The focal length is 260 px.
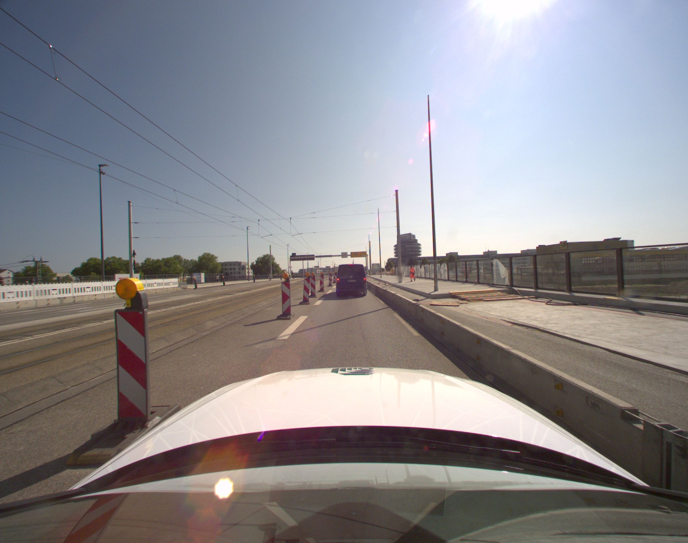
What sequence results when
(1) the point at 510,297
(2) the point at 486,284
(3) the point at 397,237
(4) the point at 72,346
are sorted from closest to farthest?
(4) the point at 72,346
(1) the point at 510,297
(2) the point at 486,284
(3) the point at 397,237

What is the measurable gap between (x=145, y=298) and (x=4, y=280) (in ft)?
37.3

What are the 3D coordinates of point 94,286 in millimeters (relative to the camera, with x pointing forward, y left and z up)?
(19661, 19438, -1224)

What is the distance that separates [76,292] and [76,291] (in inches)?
4.5

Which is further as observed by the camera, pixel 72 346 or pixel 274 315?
pixel 274 315

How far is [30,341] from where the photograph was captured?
18.5 ft

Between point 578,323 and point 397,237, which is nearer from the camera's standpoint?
point 578,323

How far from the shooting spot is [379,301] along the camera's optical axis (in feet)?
41.0

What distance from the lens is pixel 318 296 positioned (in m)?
16.2

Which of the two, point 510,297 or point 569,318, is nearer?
point 569,318

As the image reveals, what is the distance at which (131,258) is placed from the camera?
2726 cm

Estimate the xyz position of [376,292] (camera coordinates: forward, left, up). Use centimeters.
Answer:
(1694, -185, -148)

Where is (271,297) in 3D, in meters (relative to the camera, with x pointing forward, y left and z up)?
(14.35, 4.32, -1.49)

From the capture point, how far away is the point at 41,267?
38.6 metres

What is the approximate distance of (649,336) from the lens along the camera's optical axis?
5.74m

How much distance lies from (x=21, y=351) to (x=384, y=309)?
9116mm

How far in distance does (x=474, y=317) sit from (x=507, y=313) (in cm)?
196

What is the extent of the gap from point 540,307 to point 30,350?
14133 millimetres

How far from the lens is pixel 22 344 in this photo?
17.7ft

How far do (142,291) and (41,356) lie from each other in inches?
935

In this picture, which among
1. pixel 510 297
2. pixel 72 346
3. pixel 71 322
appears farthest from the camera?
pixel 510 297

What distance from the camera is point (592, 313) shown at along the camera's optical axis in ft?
26.9

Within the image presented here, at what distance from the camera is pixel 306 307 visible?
35.9ft
